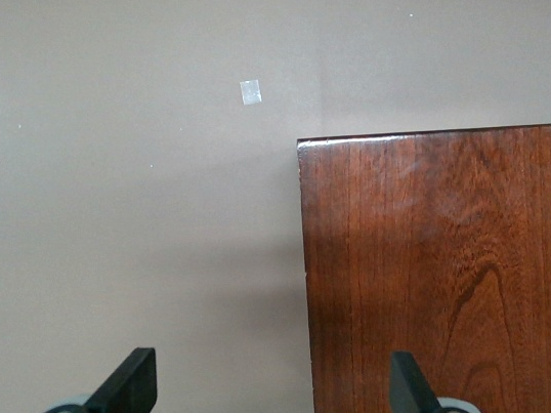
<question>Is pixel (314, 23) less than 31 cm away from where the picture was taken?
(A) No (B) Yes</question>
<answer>(A) No</answer>
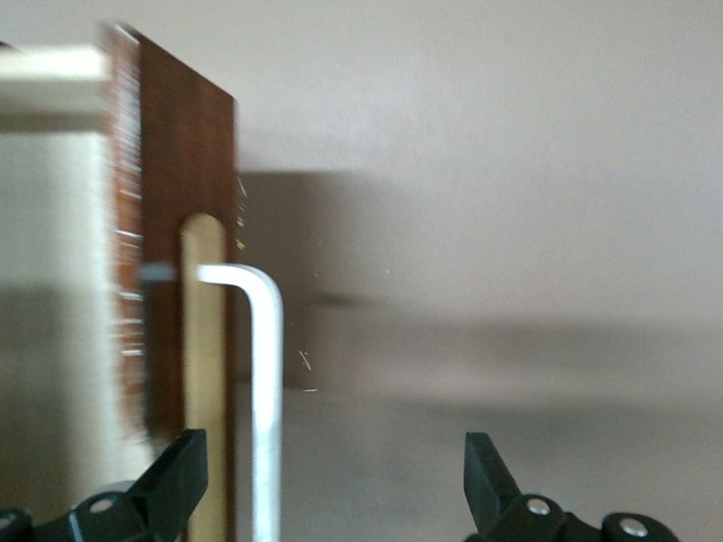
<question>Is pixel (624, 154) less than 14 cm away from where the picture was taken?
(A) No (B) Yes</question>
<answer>(A) No</answer>
